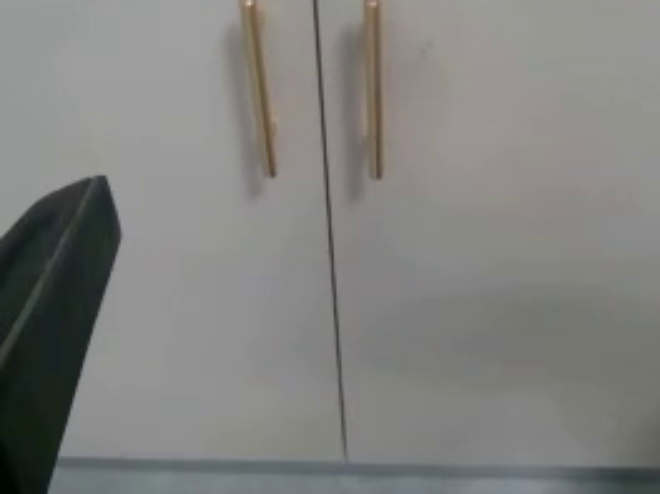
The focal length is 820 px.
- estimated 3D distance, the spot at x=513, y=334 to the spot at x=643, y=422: 223 millimeters
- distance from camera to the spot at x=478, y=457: 965 millimeters
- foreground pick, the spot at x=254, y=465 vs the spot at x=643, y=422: the spot at x=643, y=422
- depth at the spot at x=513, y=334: 796 millimeters
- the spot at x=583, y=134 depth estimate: 620 millimeters
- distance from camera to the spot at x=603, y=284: 738 millimeters
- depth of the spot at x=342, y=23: 565 millimeters
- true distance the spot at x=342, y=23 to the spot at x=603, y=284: 352 millimeters
